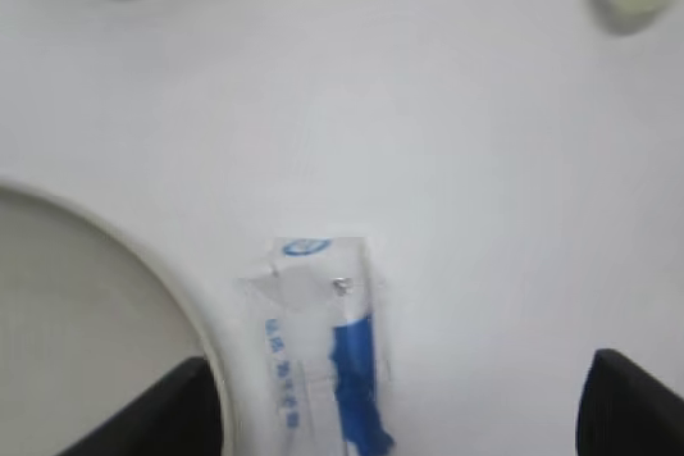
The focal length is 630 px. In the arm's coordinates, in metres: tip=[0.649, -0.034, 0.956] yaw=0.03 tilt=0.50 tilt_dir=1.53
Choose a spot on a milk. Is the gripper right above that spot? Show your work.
Milk: pixel (323, 361)
Where the gripper would land: (384, 355)
Error right in the image ≈ -0.028 m
Error up in the image ≈ -0.002 m
Image right, in the arm's axes = (cos(yaw), sin(yaw)) = (cos(0.03), sin(0.03)) = (1.000, 0.030)
Image up, in the arm's axes = (-sin(yaw), cos(yaw)) = (-0.030, 1.000)
Move = error right × image right + error up × image up = -0.028 × (1.000, 0.030) + (-0.002) × (-0.030, 1.000) = (-0.028, -0.003) m
Goal = tip + move = (0.649, -0.034) + (-0.028, -0.003) = (0.621, -0.037) m
Length of the move = √((-0.028)² + (-0.003)²) = 0.028 m
Lined up (within 0.02 m)? 0.028 ≥ 0.02, so no
